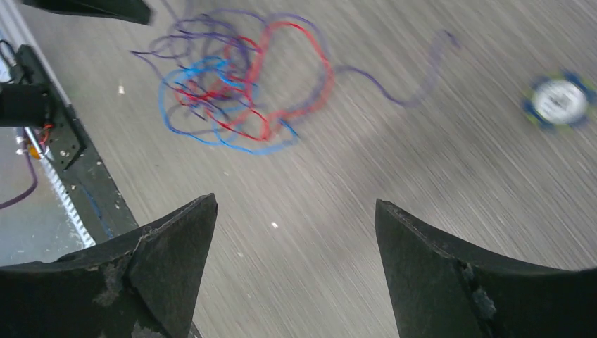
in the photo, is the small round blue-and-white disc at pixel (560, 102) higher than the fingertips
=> yes
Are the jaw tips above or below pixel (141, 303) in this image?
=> above
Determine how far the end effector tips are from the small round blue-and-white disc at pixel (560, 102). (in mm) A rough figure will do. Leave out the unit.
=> 207
